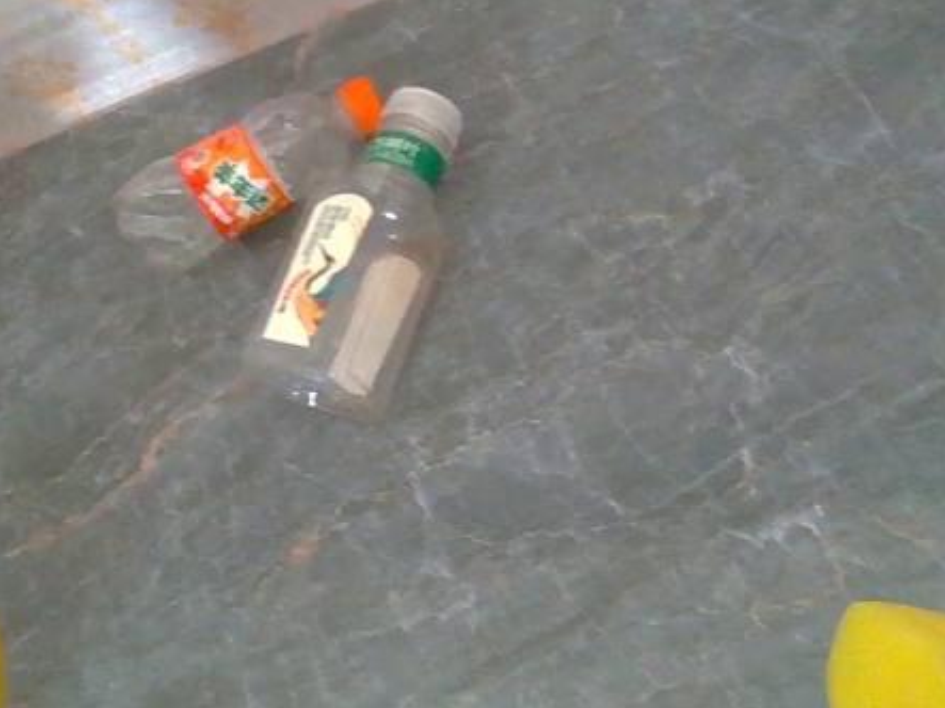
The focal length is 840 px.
Q1. Is the gripper currently to the right of the orange cap at (361, 105), so that it must move left?
A1. yes

Q2. Depth reading at the orange cap at (361, 105) (cm)?
A2. approximately 45.2 cm

Q3. What's the along-axis gap between the gripper tips and the pale cap at (425, 118) (cm)?
A3. approximately 34.3 cm

Q4. Which side of the fingers is the pale cap at (425, 118) on, and how far over (cm)?
A4. right by 0.6 cm

